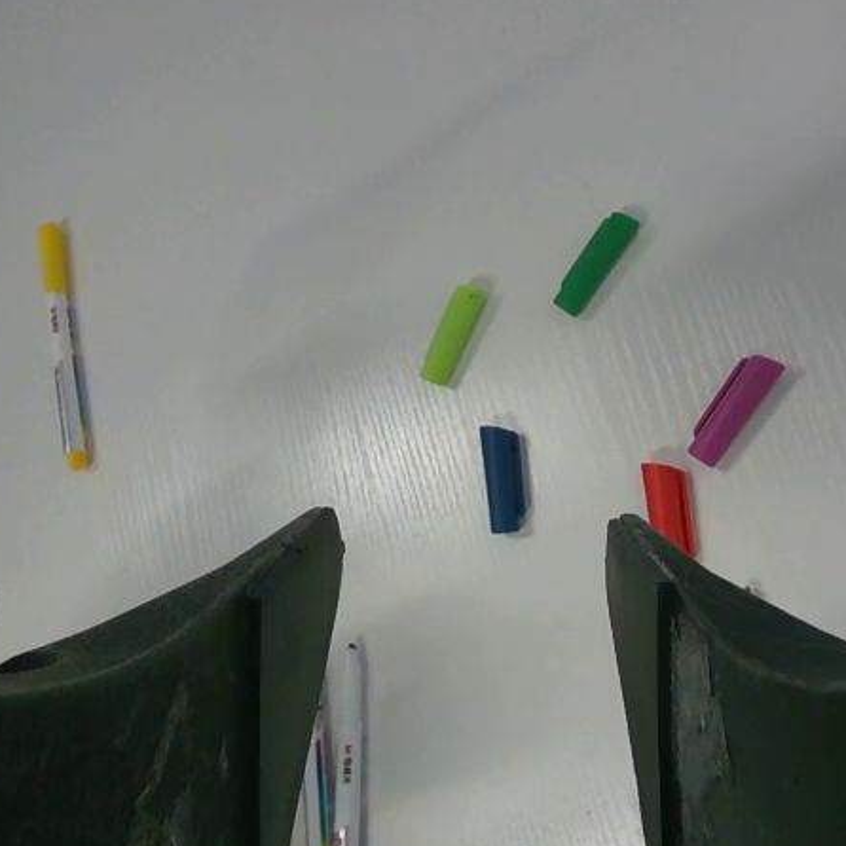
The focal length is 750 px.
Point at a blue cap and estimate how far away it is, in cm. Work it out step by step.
Pixel: (501, 444)
Endpoints: (499, 428), (508, 532)
Size in the image = sqrt((508 - 499)^2 + (532 - 428)^2) = 104 px
Physical size: about 4.0 cm
Distance from the camera = focal length * physical size / size in the image = 750 * 4.0 / 104 = 28.8 cm
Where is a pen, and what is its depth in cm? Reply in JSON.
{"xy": [52, 239], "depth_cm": 41.1}
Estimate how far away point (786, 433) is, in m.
0.251
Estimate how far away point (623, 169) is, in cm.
28.6
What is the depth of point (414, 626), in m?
0.299
